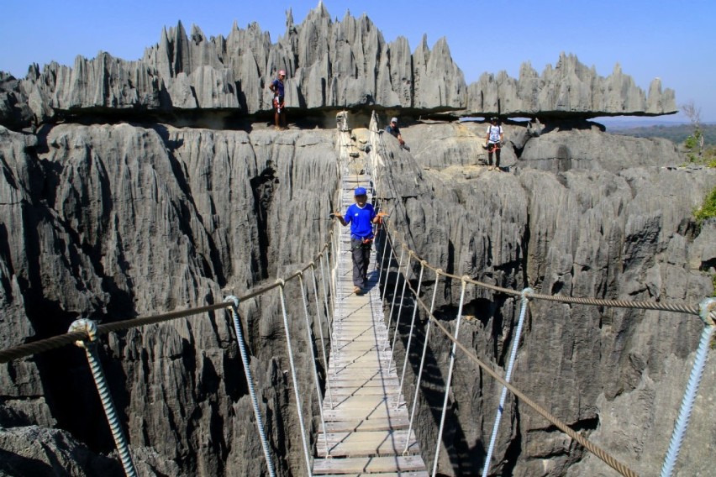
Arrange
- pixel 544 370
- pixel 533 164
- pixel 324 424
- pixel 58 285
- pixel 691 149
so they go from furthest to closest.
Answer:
pixel 691 149 → pixel 533 164 → pixel 544 370 → pixel 58 285 → pixel 324 424

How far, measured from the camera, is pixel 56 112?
12.1 meters

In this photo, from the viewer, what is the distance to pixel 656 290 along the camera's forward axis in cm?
1162

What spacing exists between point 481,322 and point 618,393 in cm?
345

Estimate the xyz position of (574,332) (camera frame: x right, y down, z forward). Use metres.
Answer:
(4.61, 2.00, 11.71)

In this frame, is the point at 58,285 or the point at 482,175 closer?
the point at 58,285

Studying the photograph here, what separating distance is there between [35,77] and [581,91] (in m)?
14.1

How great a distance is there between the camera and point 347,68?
14.5m

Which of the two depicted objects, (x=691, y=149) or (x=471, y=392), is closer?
(x=471, y=392)

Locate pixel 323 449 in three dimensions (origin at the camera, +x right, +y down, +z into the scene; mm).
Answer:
(-238, 1481, 3850)

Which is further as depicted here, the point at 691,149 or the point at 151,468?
the point at 691,149

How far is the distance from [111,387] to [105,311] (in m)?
1.41

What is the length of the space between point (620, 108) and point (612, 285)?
6.85 m

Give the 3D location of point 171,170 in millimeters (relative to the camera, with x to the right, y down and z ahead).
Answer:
(-3875, -1408, 11438)

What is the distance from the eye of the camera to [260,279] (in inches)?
468

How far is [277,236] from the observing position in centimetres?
1203

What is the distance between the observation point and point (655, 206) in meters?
12.0

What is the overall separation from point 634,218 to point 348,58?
8.06 m

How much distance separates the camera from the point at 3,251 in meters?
9.33

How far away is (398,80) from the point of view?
14906 mm

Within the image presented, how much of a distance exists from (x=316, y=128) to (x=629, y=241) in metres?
7.75

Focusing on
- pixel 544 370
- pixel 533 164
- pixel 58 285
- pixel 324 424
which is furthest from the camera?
pixel 533 164

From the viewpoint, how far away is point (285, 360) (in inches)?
424
